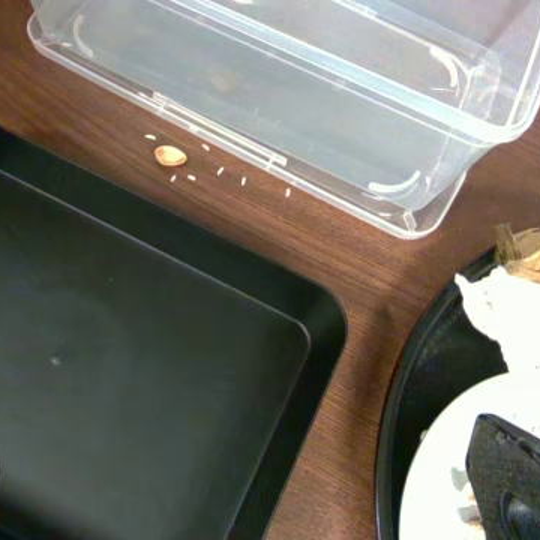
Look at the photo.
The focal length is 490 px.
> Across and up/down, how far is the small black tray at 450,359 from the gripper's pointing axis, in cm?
right 12.8 cm, then down 10.3 cm
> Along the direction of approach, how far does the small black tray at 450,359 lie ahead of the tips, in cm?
16.7 cm
